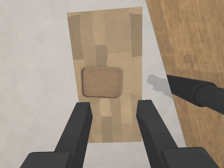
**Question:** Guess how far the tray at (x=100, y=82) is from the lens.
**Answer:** 0.330 m

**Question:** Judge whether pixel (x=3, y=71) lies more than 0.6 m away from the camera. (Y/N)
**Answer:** N

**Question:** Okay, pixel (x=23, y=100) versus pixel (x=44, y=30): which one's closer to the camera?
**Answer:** pixel (x=44, y=30)

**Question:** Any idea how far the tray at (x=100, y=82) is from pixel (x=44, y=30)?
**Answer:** 0.253 m

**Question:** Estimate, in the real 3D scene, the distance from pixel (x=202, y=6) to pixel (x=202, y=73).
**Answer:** 0.618 m

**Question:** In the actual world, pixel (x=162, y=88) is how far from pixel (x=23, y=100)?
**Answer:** 0.524 m

